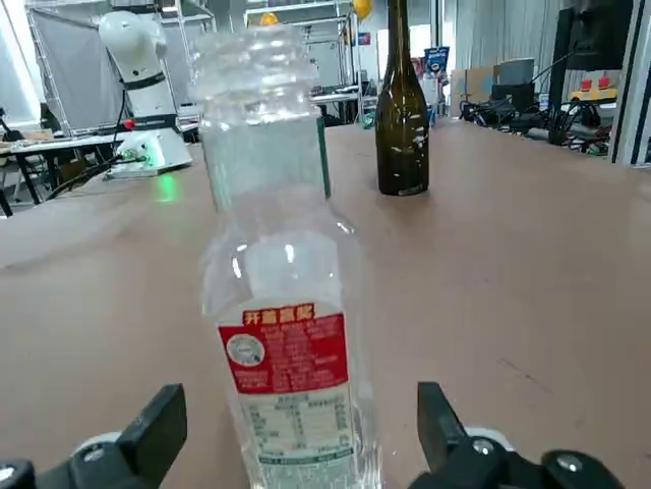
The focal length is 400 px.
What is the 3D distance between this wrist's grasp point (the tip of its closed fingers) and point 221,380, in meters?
0.14

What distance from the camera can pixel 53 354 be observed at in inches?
12.84

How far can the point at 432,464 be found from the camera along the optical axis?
0.12m

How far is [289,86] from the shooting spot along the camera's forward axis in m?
0.11

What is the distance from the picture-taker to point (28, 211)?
32.74 inches

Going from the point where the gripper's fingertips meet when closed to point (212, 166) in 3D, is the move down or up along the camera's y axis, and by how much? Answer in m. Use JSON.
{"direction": "up", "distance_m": 0.080}

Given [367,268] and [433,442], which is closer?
[433,442]

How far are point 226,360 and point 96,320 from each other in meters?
0.30

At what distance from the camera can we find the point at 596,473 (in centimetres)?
8.5

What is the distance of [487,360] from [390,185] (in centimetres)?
42.3

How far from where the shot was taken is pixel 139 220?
67.2cm

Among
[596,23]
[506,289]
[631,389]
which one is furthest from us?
[596,23]

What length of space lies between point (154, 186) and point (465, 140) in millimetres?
825

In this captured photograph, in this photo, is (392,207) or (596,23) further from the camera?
(596,23)

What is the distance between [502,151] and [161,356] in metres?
0.86

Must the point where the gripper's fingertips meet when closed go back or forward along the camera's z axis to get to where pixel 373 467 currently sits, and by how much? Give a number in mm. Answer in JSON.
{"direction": "forward", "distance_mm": 32}

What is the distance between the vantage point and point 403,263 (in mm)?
417

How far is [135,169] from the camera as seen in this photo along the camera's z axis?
41.65 inches

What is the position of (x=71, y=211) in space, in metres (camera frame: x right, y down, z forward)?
(-0.517, -0.071, 0.792)

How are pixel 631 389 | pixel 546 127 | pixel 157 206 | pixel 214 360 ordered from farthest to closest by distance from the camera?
1. pixel 546 127
2. pixel 157 206
3. pixel 214 360
4. pixel 631 389

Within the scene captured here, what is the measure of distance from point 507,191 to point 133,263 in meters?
0.55

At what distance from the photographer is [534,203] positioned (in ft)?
1.80

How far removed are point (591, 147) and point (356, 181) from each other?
1.619 feet

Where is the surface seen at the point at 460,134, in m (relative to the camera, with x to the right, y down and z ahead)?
(0.406, -0.338, 1.194)

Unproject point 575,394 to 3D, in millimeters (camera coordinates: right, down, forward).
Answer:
(147, 88, 230)

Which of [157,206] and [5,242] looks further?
[157,206]

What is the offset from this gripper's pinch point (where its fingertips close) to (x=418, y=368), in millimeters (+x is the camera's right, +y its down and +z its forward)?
(71, 28, 111)
